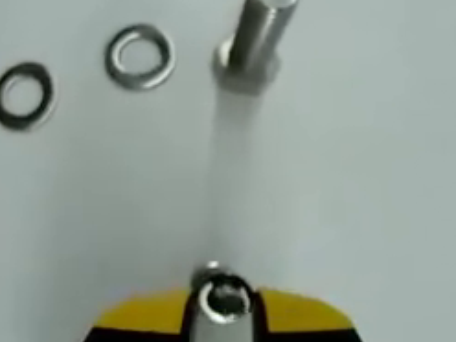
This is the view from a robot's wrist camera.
width of the outer steel washer at 136,32 in scene:
34 millimetres.
the small washer at 35,72 depth:
182 millimetres.
